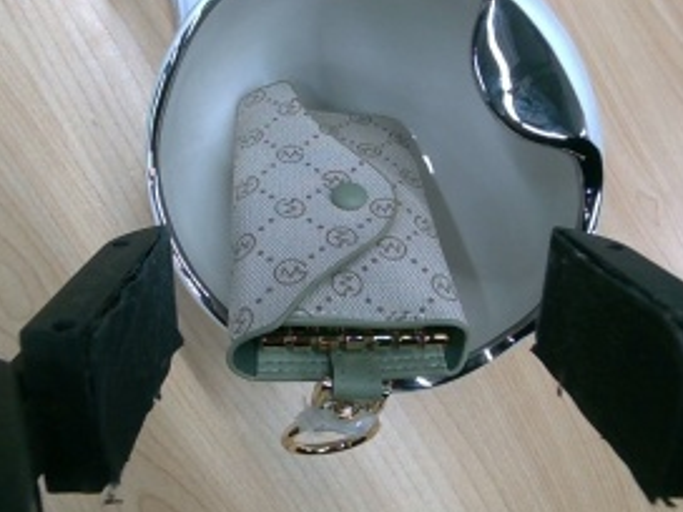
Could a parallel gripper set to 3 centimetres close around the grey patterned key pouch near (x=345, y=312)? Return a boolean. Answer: False
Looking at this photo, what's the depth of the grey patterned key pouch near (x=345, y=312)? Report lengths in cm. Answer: 13.7
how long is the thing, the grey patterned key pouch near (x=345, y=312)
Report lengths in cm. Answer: 11.1
